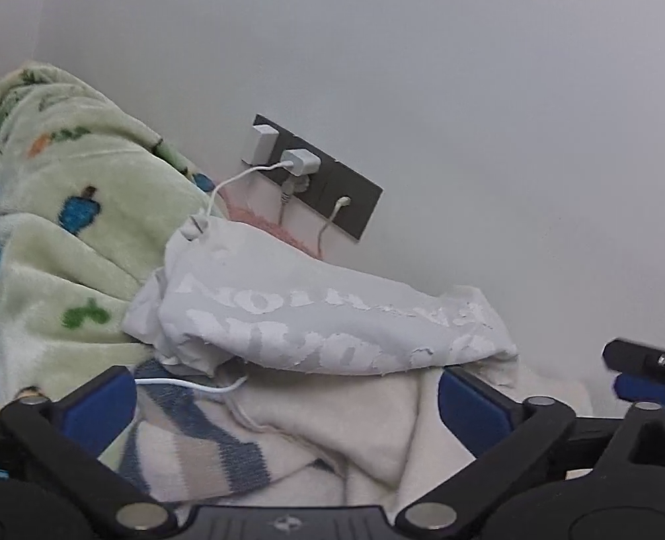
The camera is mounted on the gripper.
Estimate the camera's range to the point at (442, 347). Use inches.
15 in.
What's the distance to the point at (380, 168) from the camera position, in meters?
0.70 m.
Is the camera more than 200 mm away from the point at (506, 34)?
Yes.
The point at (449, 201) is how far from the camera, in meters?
0.65 m.
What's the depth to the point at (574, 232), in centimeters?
56 cm.
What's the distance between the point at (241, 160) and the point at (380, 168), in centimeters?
24 cm.
